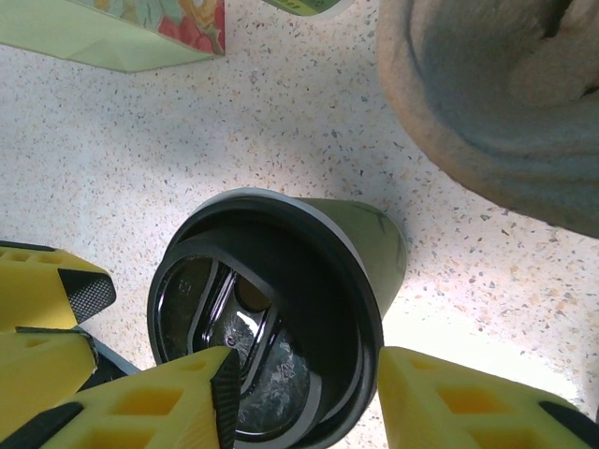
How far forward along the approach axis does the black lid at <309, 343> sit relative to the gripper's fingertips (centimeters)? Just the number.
0.9
